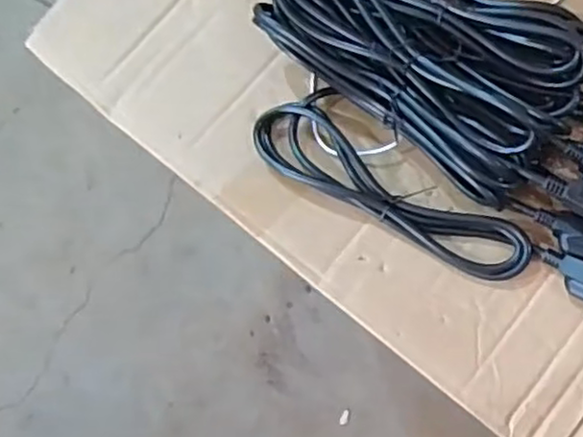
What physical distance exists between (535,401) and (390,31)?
28.2 centimetres

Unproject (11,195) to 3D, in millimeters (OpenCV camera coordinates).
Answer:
(-604, -52, 1689)

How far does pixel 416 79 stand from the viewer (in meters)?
0.476

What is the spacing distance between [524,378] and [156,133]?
1.109ft

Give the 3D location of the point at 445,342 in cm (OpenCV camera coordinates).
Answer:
(11.1, 8.9, 47.8)

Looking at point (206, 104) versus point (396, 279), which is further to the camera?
point (206, 104)

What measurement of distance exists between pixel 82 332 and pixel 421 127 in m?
1.300

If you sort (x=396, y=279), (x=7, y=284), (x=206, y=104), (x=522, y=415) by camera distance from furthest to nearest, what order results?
(x=7, y=284) → (x=206, y=104) → (x=396, y=279) → (x=522, y=415)

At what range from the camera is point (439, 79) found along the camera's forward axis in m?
0.474

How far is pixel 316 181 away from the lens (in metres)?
0.525

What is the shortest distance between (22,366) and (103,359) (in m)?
0.178

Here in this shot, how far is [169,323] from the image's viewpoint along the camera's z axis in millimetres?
1569

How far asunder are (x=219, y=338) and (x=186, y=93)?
40.27 inches

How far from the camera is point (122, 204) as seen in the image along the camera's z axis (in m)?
1.616

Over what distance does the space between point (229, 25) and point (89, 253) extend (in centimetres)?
115.2

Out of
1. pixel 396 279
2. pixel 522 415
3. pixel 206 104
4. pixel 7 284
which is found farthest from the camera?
pixel 7 284

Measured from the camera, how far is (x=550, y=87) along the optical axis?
18.15 inches

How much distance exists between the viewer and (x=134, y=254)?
1616 millimetres

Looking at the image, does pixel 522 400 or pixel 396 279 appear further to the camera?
pixel 396 279

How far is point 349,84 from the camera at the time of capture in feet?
1.642

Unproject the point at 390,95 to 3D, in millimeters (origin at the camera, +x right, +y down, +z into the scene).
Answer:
(72, -88, 484)

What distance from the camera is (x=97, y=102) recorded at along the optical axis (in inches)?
22.96
